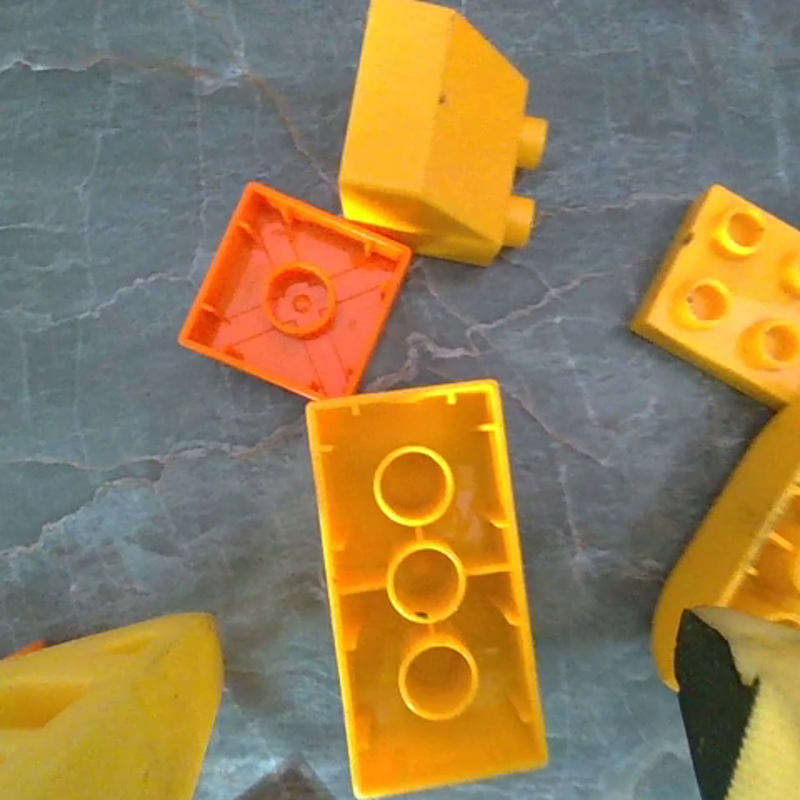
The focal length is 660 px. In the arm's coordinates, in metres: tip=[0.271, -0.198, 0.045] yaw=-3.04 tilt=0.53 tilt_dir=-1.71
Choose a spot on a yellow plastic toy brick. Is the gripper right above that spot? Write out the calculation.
Yellow plastic toy brick: pixel (410, 462)
Going straight down, the gripper lands at: (431, 619)
Offset right in the image: about -0.003 m
Offset up in the image: about 0.025 m
Image right, in the arm's axes = (cos(yaw), sin(yaw)) = (cos(-3.04), sin(-3.04)) = (-0.995, -0.101)
Image up, in the arm's axes = (-sin(yaw), cos(yaw)) = (0.101, -0.995)
Move = offset right * image right + offset up * image up = -0.003 * (-0.995, -0.101) + 0.025 * (0.101, -0.995) = (0.006, -0.025) m
New position = tip + move = (0.271, -0.198) + (0.006, -0.025) = (0.277, -0.223) m
Length of the move = sqrt(0.006^2 + (-0.025)^2) = 0.026 m
Lined up (within 0.02 m)? 0.026 >= 0.02, so no
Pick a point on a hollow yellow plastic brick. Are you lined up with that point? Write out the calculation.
Hollow yellow plastic brick: pixel (439, 134)
Going straight down, the gripper lands at: (431, 619)
Offset right in the image: about 0.001 m
Offset up in the image: about 0.076 m
Image right, in the arm's axes = (cos(yaw), sin(yaw)) = (cos(-3.04), sin(-3.04)) = (-0.995, -0.101)
Image up, in the arm's axes = (-sin(yaw), cos(yaw)) = (0.101, -0.995)
Move = offset right * image right + offset up * image up = 0.001 * (-0.995, -0.101) + 0.076 * (0.101, -0.995) = (0.007, -0.076) m
New position = tip + move = (0.271, -0.198) + (0.007, -0.076) = (0.278, -0.274) m
Length of the move = sqrt(0.007^2 + (-0.076)^2) = 0.076 m
Lined up (within 0.02 m)? 0.076 >= 0.02, so no
